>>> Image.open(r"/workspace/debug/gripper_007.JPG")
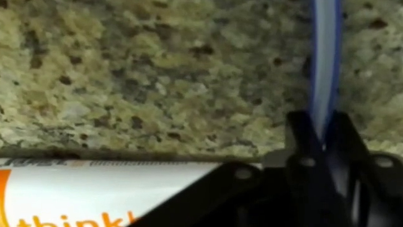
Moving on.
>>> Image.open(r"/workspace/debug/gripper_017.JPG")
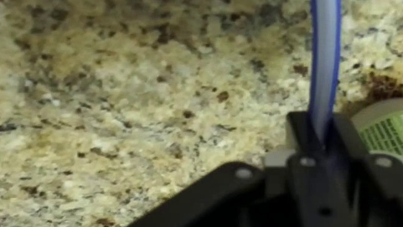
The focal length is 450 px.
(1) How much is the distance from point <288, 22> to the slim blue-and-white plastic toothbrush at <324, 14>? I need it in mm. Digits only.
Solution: 62
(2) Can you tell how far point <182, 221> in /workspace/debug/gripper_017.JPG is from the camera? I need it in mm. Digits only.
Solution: 102
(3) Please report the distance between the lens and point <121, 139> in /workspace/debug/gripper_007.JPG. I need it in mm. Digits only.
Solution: 199
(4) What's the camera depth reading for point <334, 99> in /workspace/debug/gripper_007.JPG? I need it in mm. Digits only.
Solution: 153
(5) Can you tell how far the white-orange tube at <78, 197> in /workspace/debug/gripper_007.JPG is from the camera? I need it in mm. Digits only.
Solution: 196
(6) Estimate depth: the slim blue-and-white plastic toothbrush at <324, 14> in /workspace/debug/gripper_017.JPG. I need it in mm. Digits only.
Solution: 137
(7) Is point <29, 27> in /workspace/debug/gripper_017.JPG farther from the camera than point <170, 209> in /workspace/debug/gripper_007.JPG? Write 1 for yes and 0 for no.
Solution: 1
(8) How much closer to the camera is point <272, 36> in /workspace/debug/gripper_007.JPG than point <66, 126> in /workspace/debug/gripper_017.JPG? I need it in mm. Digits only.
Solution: 86
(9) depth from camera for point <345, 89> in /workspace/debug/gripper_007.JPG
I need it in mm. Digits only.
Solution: 158
